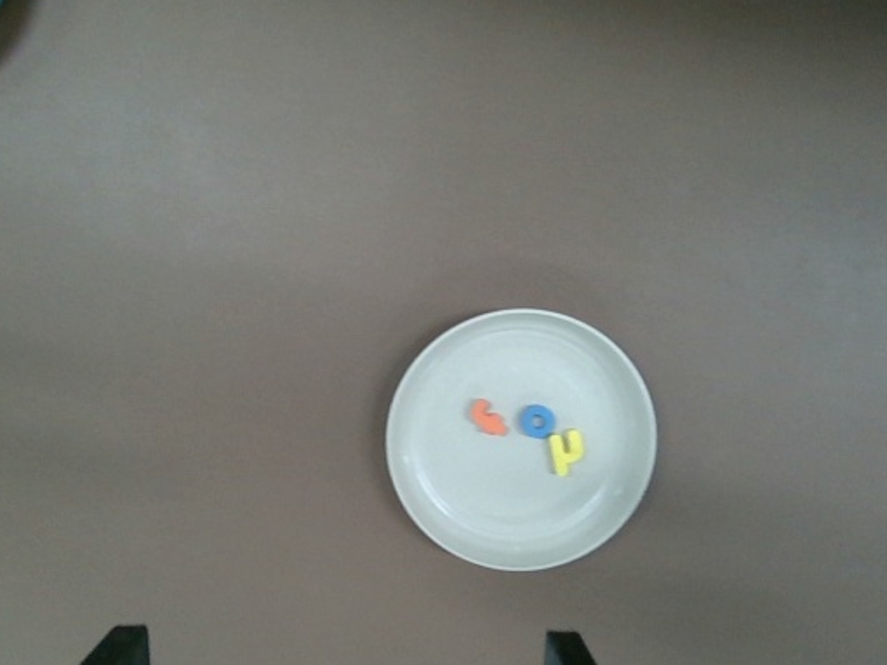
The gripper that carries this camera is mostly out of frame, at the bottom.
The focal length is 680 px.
How far is it from the fingertips to the small yellow foam letter @ [569, 453]?
377 mm.
